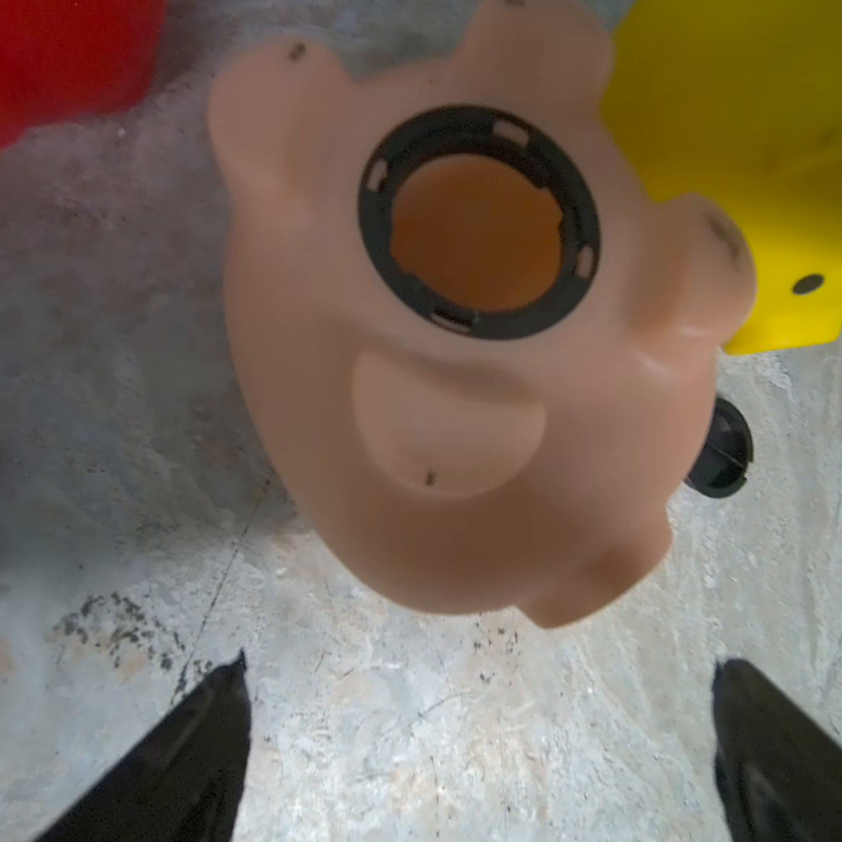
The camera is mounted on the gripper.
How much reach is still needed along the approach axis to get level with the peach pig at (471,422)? 1.5 cm
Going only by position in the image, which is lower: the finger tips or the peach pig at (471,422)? the finger tips
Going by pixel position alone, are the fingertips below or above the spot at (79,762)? above
